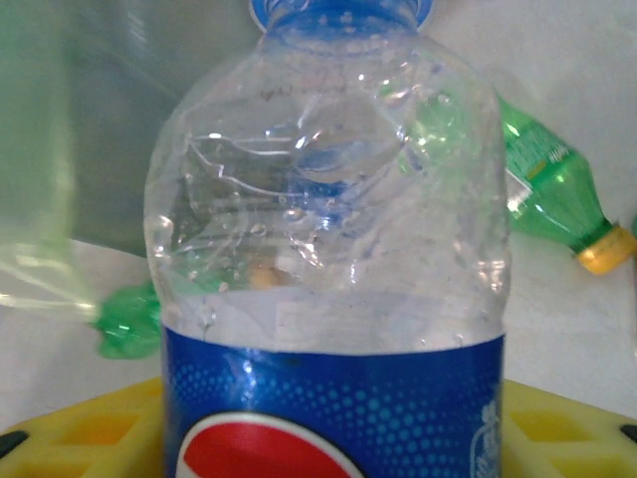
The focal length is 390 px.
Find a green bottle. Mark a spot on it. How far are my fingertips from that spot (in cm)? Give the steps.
Where the fingertips would meet: at (320, 387), depth ≈ 9.3 cm
Green bottle: at (553, 203), depth ≈ 23.1 cm
Forward = object depth − fingertip depth = 23.1 − 9.3 = 13.8 cm
Right of the fingertips ≈ 14.2 cm
Down from the fingertips ≈ -5.7 cm
Distance = √(forward² + right² + down²) = √(13.8² + 14.2² + (-5.7)²) = 20.6 cm
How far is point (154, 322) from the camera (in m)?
0.294
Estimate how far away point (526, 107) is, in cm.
30.0
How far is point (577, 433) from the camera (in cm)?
6.4
